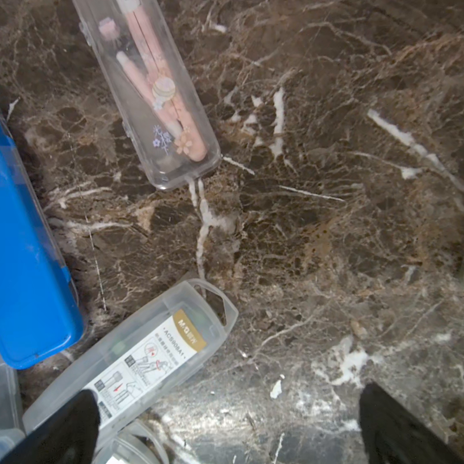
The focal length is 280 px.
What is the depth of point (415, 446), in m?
0.067
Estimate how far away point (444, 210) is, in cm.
16.2
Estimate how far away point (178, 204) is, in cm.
17.3
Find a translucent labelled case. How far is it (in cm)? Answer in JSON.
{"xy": [123, 26], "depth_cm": 16.1}
